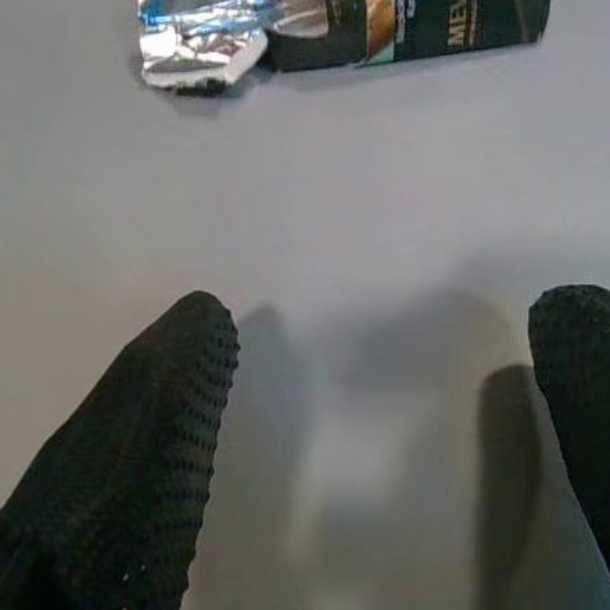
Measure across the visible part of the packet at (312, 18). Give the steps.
True size ≈ 12.7 cm
Endpoints: (137, 18), (548, 18)
Apparent size = 548 - 137 = 411 px
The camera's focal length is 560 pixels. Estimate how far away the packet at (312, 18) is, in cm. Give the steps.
Distance = focal length * true size / apparent size = 560 * 12.7 / 411 = 17.3 cm
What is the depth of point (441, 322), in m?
0.12
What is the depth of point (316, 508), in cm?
9.9
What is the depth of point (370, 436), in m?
0.10
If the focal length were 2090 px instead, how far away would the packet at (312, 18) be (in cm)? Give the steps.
Distance = focal length * true size / apparent size = 2090 * 12.7 / 411 = 64.6 cm
